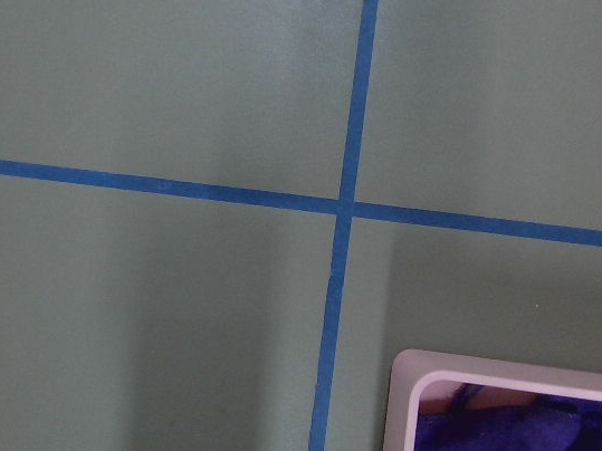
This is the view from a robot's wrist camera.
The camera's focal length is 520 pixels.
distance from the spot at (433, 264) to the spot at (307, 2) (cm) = 19
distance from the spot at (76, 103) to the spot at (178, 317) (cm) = 16
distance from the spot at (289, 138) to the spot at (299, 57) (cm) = 6
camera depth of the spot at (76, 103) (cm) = 34
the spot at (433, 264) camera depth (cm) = 33
